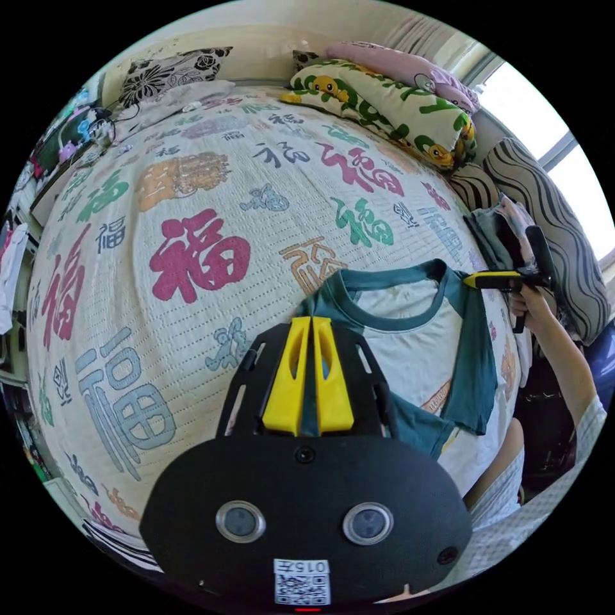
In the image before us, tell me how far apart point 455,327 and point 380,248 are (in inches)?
9.03

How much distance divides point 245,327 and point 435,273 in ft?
1.231

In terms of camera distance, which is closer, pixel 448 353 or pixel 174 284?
pixel 174 284

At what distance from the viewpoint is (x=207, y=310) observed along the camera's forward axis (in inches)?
8.21

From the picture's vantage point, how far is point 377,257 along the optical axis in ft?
0.988

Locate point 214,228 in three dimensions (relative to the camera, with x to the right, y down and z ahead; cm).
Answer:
(-15.3, -13.4, 24.1)

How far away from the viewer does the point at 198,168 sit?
26.6cm

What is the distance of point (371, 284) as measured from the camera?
26.7 centimetres

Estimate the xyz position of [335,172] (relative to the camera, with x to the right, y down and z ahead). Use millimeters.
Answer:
(57, -342, 356)

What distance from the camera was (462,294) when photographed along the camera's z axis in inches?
12.99

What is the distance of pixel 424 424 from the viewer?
0.758 ft

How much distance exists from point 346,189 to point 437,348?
14.95 inches

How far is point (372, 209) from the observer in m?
0.343

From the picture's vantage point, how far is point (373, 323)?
252mm

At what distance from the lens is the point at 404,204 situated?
0.400m

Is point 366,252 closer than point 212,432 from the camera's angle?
No

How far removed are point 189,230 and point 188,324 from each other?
0.495ft

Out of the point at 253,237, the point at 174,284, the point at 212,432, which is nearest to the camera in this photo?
the point at 212,432

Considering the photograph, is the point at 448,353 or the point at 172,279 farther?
the point at 448,353

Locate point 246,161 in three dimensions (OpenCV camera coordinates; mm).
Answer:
(-147, -344, 304)

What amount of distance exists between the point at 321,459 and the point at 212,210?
1.133 ft

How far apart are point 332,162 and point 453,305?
458 millimetres

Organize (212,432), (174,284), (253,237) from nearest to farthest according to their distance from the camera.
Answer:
(212,432), (174,284), (253,237)
